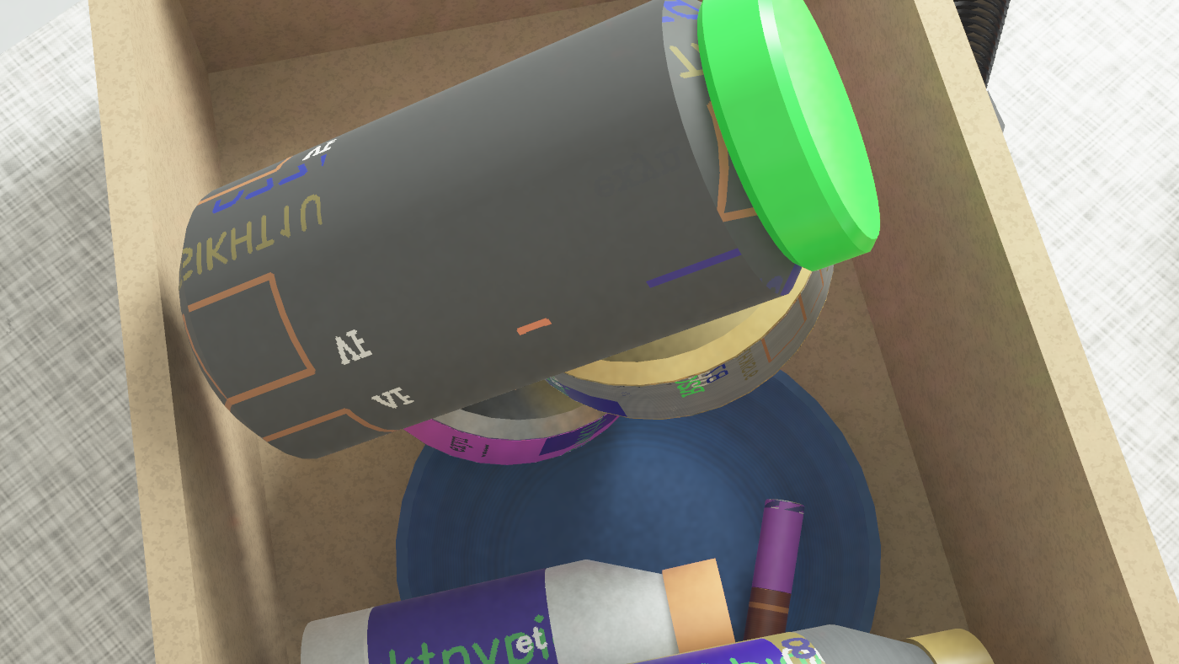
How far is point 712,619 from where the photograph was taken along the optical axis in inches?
14.36

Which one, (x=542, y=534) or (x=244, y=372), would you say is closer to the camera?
(x=244, y=372)

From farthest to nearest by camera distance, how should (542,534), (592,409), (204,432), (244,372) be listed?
(542,534) → (592,409) → (204,432) → (244,372)

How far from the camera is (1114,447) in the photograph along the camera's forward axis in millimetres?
330

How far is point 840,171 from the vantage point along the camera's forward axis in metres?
0.296

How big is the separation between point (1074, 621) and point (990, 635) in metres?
0.066

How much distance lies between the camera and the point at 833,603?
0.421 meters

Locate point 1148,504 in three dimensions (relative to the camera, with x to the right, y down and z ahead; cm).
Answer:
(15.8, 4.9, 45.0)

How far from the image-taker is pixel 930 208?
15.53 inches

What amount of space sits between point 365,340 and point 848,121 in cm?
10.6

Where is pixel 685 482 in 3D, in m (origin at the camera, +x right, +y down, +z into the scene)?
(0.027, 0.042, 0.446)

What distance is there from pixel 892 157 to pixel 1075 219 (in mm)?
99

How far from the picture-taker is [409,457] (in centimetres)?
45.4

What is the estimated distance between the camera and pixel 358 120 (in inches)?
19.68

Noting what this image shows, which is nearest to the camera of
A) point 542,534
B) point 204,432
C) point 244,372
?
point 244,372

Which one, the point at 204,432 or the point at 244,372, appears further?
the point at 204,432

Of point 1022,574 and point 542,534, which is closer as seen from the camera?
point 1022,574

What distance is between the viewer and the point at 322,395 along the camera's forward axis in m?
0.322

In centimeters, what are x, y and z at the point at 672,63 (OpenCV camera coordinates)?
(1.5, -4.9, 28.8)

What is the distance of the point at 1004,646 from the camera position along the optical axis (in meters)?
0.405

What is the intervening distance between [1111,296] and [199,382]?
270 mm

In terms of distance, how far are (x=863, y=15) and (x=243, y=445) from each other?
0.200 m

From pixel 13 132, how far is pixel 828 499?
0.278 meters
